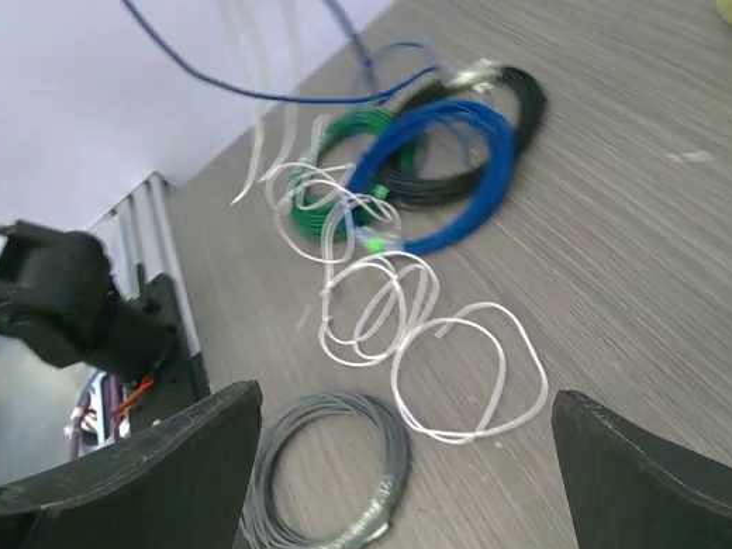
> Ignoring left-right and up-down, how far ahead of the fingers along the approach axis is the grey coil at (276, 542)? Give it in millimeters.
about 38 mm
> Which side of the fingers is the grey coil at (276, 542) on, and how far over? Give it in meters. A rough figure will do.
left by 0.08 m
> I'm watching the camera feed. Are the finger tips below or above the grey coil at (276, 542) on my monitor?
above
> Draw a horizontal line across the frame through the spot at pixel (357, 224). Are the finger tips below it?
yes
